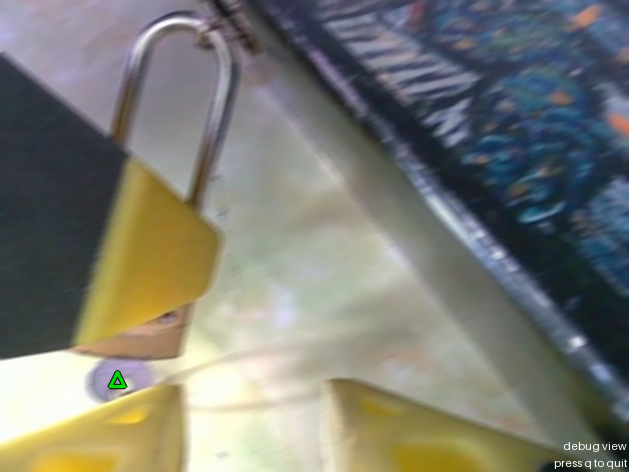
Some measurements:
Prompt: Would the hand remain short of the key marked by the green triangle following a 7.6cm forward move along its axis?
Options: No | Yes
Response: No

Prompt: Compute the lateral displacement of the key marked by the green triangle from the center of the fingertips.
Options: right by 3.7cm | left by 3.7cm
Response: left by 3.7cm

